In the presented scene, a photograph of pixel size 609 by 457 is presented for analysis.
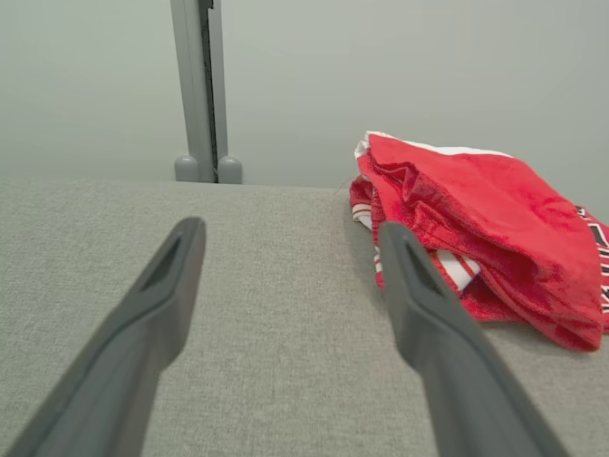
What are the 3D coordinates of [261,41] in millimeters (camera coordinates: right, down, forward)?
(-60, -260, 598)

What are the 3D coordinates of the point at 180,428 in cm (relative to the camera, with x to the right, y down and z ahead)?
(-6.2, 9.9, 22.1)

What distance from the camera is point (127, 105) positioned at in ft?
2.145

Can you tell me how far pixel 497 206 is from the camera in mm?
293

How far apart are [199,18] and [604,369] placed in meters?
0.590

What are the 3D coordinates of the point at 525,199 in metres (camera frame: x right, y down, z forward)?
(0.165, -0.022, 0.333)

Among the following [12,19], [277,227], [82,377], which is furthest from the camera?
[12,19]

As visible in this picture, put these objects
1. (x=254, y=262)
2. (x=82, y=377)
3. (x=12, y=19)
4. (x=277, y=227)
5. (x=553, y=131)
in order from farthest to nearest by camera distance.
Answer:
(x=553, y=131), (x=12, y=19), (x=277, y=227), (x=254, y=262), (x=82, y=377)

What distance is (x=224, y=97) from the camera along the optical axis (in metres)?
0.649

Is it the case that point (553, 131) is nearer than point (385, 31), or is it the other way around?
point (385, 31)

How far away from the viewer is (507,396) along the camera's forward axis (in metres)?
0.069

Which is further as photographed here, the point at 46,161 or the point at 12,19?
the point at 46,161

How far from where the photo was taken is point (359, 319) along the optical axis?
0.285m

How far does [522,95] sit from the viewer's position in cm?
62.8

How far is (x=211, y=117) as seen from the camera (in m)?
0.681

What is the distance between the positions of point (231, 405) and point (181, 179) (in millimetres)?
541

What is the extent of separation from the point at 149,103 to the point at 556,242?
22.69 inches

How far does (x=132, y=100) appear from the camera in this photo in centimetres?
64.8

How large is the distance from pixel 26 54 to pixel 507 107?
70.1 centimetres

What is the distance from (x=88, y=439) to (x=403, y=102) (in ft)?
2.121

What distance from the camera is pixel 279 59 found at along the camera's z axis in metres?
0.611

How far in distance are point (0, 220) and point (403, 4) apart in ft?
1.701
